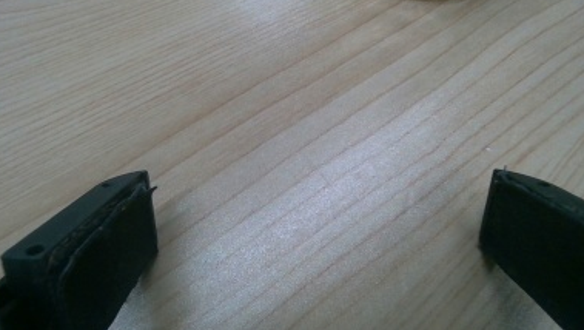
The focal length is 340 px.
- point (409, 272) depth value (mm): 105
- range delta point (560, 13) minus point (105, 170) (mm): 39
- spatial distance point (401, 37) to point (208, 205) (mm): 108
- depth at point (83, 313) (mm): 59
- point (401, 37) range from camera (mm): 146
- point (379, 326) distance from viewpoint (mm): 99
- range to point (208, 205) (mm): 112
